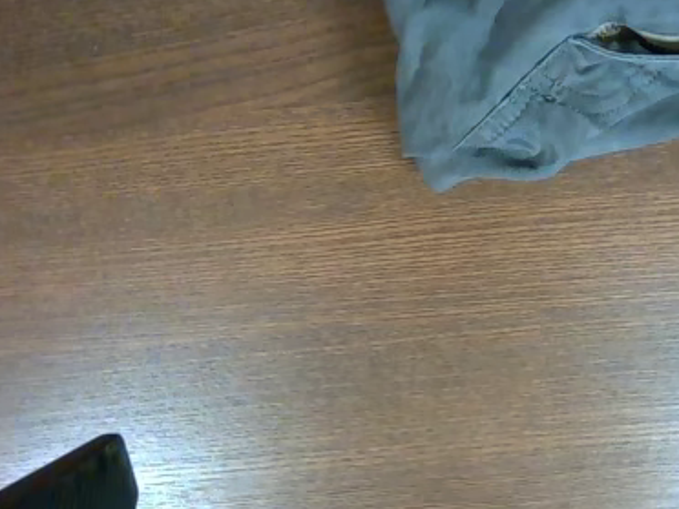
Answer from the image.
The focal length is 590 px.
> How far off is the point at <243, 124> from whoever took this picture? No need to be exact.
~27 cm.
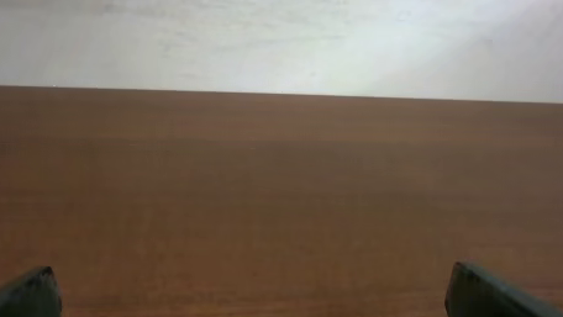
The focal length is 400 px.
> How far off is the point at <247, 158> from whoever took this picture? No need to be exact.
~47 cm.
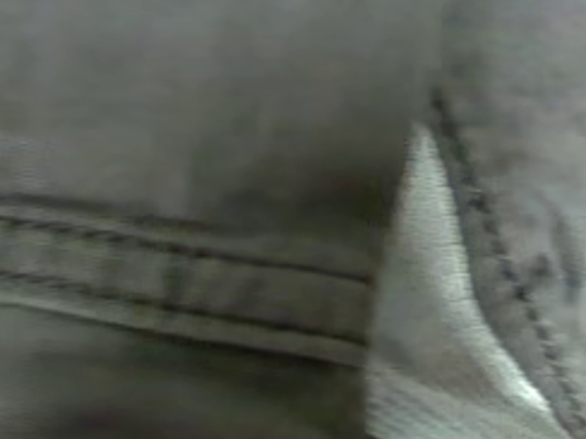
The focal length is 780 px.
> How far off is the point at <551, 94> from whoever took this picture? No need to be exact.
~11 cm.
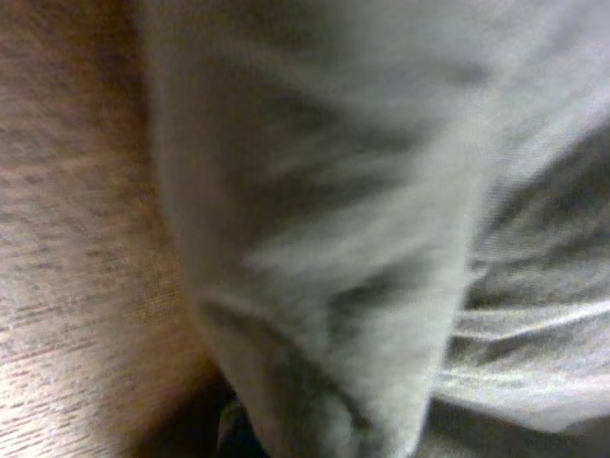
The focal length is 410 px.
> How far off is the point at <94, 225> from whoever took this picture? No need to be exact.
~7 cm.
